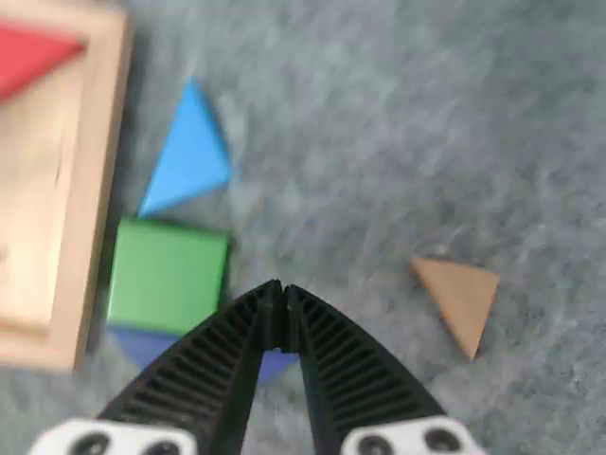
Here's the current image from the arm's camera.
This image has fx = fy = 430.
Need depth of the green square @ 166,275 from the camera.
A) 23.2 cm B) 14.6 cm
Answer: B
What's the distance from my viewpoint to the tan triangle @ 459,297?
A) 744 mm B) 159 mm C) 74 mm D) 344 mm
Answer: B
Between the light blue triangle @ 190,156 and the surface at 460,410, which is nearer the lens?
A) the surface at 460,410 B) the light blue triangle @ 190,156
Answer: B
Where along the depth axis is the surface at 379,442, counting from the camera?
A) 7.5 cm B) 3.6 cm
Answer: A
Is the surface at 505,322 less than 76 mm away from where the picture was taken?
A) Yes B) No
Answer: B
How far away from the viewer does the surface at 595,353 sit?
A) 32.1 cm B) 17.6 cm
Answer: B
